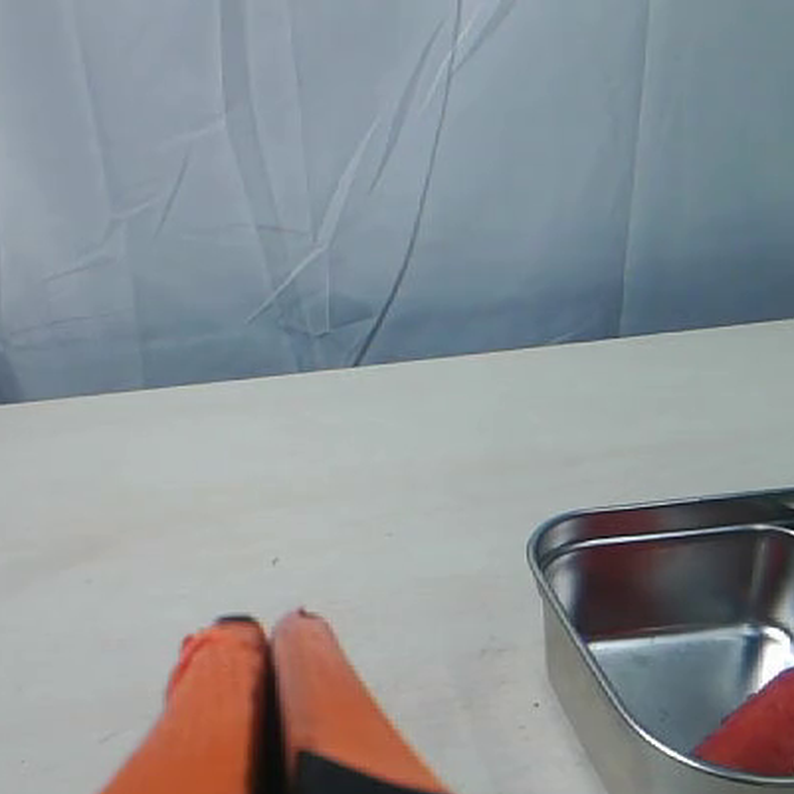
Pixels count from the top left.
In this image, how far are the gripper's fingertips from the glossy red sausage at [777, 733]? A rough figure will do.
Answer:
about 12 in
